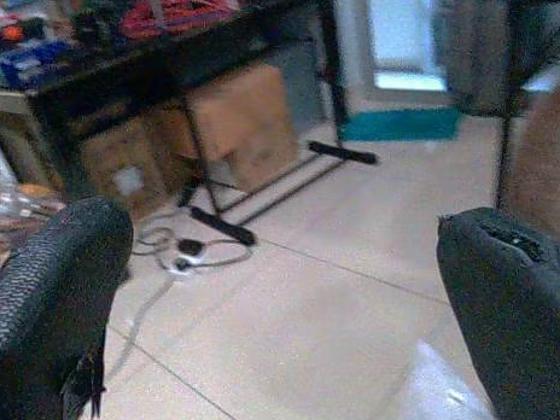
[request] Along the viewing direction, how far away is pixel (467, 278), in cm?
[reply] About 9.3 centimeters.
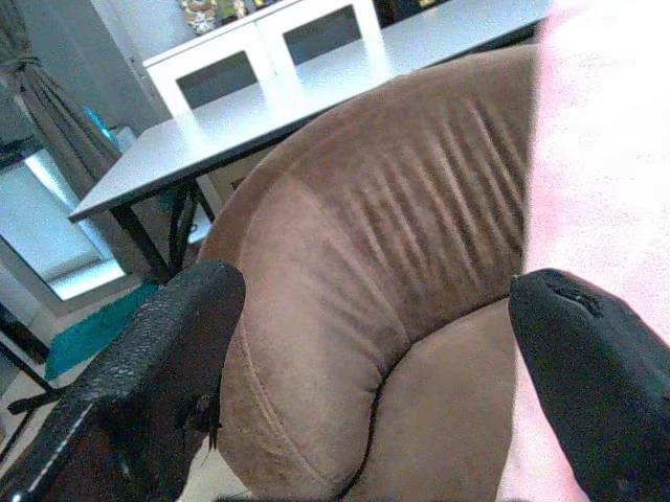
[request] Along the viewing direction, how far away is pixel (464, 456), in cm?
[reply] About 50.8 centimeters.
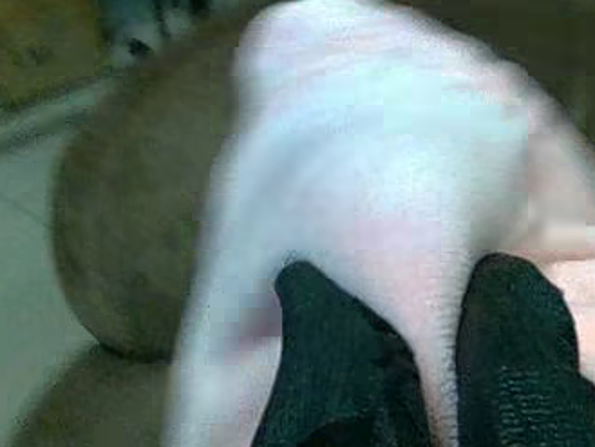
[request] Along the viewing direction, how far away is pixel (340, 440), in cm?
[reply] About 6.1 centimeters.
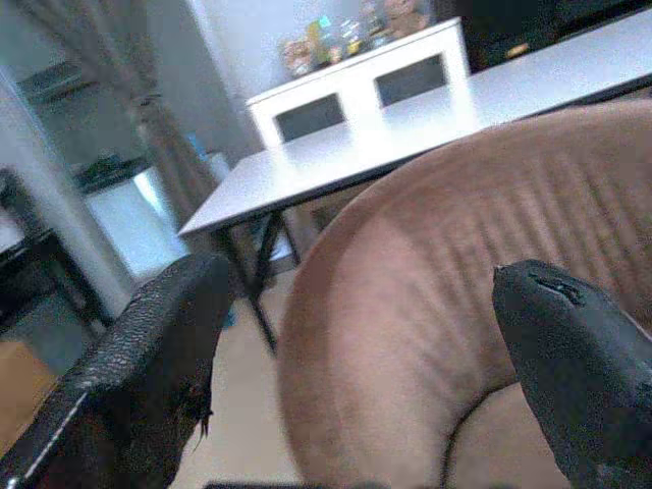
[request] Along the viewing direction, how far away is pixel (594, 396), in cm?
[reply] About 6.5 centimeters.
